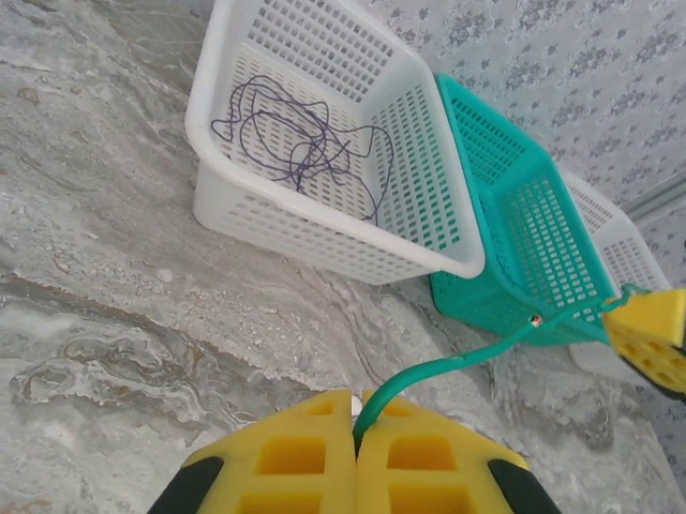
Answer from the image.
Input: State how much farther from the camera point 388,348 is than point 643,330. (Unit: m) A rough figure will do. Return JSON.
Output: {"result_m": 0.16}
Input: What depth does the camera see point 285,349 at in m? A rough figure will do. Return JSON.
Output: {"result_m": 0.33}
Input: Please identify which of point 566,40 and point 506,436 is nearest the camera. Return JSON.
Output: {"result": "point 506,436"}
